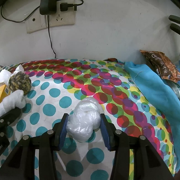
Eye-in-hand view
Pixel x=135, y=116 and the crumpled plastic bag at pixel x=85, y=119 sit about 10 centimeters from each other.
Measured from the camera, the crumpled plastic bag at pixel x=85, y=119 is 10 centimeters away.
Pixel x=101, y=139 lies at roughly 11 centimeters from the camera.
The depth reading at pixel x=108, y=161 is 9 centimeters.
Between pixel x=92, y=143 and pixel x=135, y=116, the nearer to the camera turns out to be pixel x=92, y=143.
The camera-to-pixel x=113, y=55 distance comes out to 26 centimeters.
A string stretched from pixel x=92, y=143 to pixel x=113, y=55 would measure 25 centimeters.
